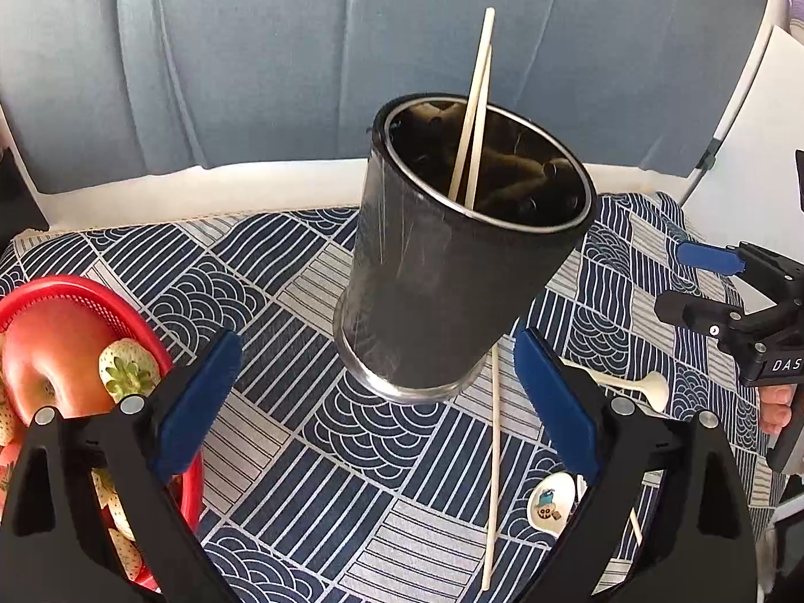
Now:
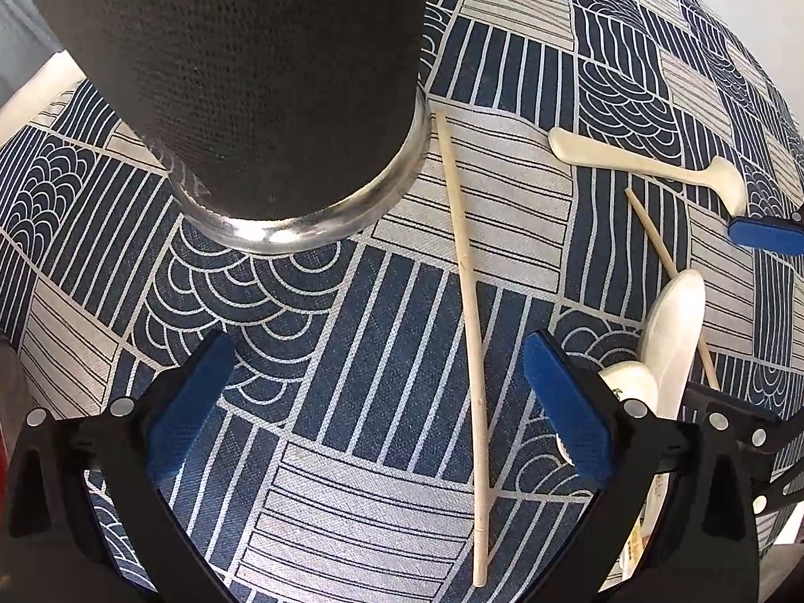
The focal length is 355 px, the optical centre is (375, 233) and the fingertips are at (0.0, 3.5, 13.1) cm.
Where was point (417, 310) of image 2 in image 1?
[471, 441]
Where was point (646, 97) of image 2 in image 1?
[613, 330]
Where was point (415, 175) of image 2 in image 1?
[477, 374]
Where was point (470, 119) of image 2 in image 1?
[509, 345]
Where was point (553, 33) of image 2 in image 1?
[565, 285]
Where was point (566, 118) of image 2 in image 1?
[559, 347]
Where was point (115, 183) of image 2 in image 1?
[288, 329]
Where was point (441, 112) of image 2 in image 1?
[496, 342]
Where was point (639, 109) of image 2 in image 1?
[606, 338]
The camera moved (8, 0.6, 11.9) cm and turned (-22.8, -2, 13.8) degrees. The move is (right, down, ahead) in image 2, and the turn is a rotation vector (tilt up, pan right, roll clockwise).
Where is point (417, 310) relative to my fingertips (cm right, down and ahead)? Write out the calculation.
Match in image 1: (471, 441)
Lens distortion: too large to triangulate
Depth by eye ~ 11.8 cm
Right of the camera = (x - centre x) * depth / focal length = (417 - 375) * 11.8 / 355 = 1.4 cm
Down from the camera = (y - centre y) * depth / focal length = (310 - 233) * 11.8 / 355 = 2.6 cm
From the fingertips = (right, down, depth) - fingertips = (1.4, 2.6, 11.8) - (0.0, 3.5, 13.1) = (1.4, -0.9, -1.3) cm
Between the fingers? maybe
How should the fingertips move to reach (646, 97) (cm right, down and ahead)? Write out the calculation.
Match in image 1: (613, 330)
Lens distortion: too large to triangulate
Depth by eye ~ 15.7 cm
Right of the camera ~ 16.5 cm
Down from the camera ~ -8.3 cm
From the fingertips = (right, down, depth) - fingertips = (16.5, -8.3, 15.7) - (0.0, 3.5, 13.1) = (16.5, -11.8, 2.6) cm
Between the fingers? no
